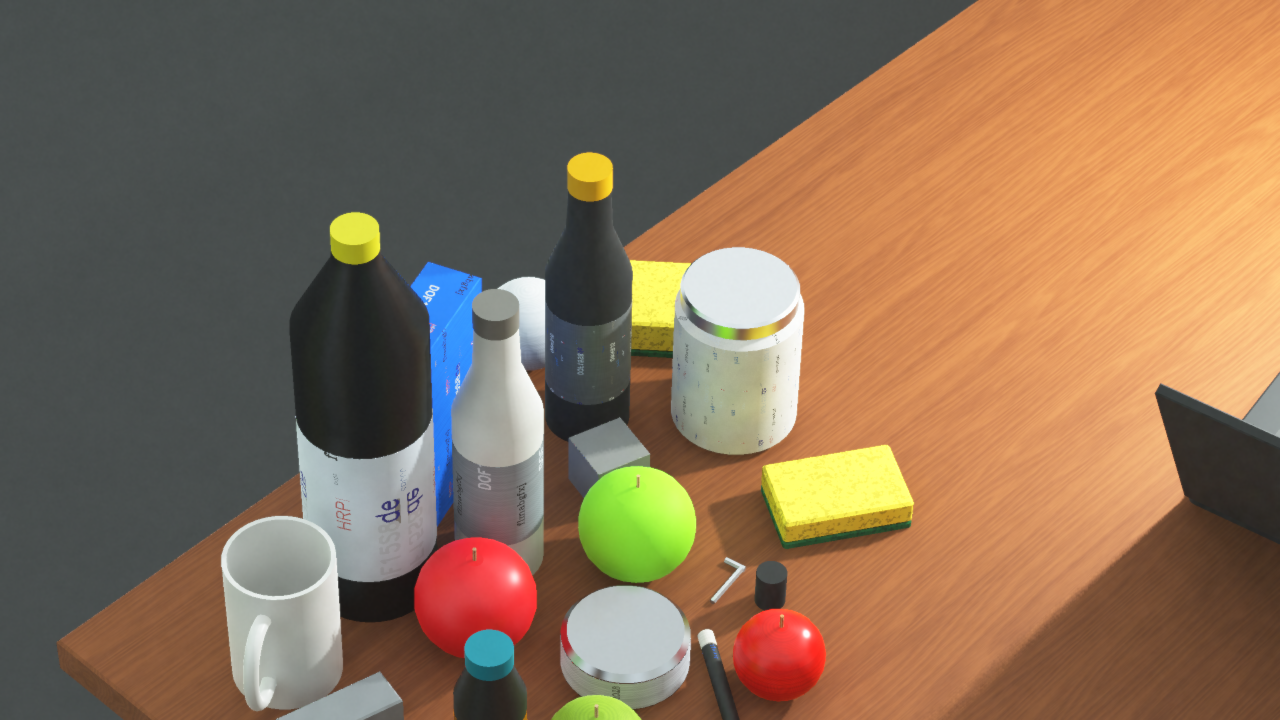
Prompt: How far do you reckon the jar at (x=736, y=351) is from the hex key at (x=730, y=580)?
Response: Around 0.16 m

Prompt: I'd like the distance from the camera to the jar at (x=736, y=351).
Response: Around 2.24 m

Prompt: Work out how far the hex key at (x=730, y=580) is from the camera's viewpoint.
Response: Around 2.23 m

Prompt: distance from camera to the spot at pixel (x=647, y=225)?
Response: Around 3.70 m

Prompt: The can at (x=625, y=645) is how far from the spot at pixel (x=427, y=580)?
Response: Around 0.14 m

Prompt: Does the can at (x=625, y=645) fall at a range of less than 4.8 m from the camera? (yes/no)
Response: Yes

